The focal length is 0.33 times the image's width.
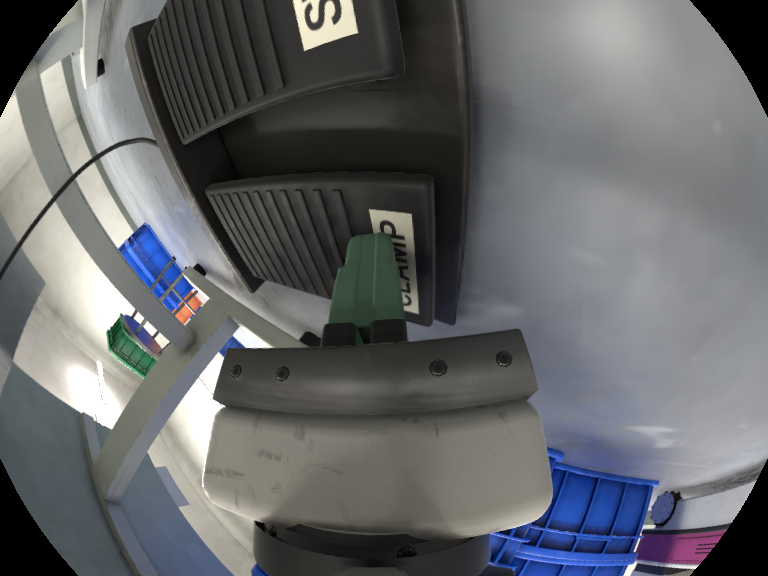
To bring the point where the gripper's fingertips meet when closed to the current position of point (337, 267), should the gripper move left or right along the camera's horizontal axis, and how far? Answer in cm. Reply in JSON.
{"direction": "left", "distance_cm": 2.4}

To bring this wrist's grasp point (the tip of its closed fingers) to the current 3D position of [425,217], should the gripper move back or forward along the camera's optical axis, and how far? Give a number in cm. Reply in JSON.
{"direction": "back", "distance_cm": 3.0}

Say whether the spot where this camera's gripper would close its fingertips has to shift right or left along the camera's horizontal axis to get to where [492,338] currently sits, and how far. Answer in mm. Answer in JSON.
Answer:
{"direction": "right", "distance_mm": 34}

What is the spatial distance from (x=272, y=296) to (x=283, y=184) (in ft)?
1.109

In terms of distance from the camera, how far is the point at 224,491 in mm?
41

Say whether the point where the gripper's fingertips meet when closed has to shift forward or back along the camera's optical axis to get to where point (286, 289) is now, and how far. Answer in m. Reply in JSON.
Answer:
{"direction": "forward", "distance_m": 0.218}

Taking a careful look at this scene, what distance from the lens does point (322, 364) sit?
0.218 feet

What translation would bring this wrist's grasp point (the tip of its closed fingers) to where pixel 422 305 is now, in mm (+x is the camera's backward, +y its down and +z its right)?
(-15, 23, 27)

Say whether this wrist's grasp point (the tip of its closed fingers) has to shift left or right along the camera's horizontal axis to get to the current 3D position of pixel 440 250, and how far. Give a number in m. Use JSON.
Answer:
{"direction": "right", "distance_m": 0.035}

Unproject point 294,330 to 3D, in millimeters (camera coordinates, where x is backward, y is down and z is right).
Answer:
(-506, 90, -189)

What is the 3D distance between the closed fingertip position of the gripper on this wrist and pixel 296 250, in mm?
59

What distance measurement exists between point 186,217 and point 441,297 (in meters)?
0.545

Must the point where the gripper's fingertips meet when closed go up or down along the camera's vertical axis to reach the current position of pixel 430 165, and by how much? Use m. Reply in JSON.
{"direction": "up", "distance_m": 0.041}

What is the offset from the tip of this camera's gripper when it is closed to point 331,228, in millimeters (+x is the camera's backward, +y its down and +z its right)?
(4, -18, -23)

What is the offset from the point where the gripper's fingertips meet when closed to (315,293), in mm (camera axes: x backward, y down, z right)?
(-56, 17, -48)

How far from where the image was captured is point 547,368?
0.174 meters

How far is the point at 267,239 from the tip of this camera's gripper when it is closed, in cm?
8.4

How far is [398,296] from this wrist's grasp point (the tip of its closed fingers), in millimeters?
47

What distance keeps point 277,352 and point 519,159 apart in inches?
4.68

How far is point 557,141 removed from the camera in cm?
7.3
